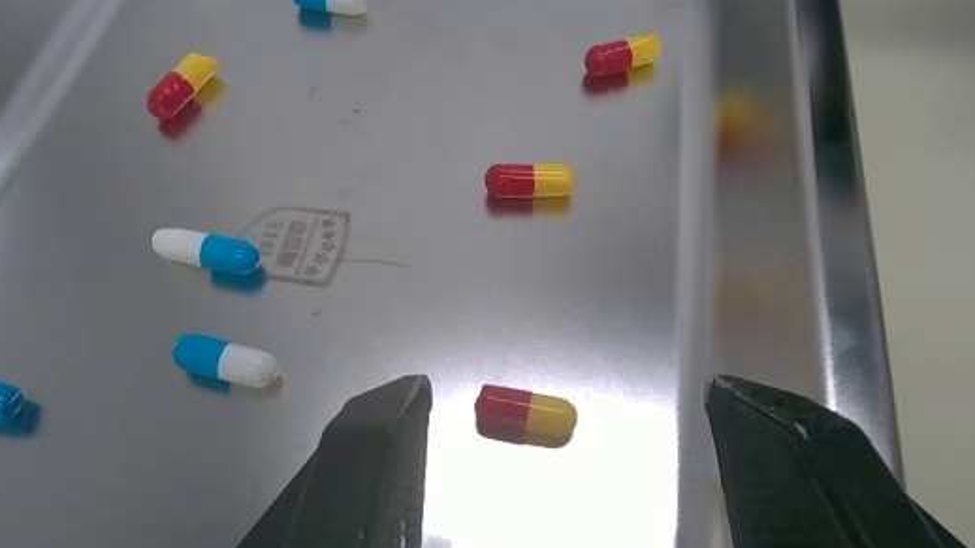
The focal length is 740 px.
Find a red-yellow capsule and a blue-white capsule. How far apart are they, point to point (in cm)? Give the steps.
Red-yellow capsule: pixel (522, 417), depth ≈ 13.3 cm
Blue-white capsule: pixel (221, 253), depth ≈ 15.0 cm
Gap in the image plane ≈ 6.8 cm
Depth gap = 15.0 − 13.3 = 1.7 cm
Distance = √(gap in the image plane² + depth gap²) = √(6.8² + 1.7²) = 7.0 cm
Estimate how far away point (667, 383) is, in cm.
13.8
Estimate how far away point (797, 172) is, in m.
0.141
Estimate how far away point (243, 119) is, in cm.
17.6
